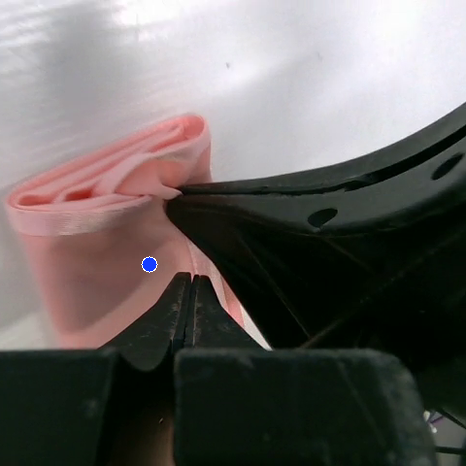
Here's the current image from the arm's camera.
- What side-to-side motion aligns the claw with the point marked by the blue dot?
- That's 1.8 cm to the left.
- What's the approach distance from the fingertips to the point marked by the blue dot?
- Approx. 0.9 cm.
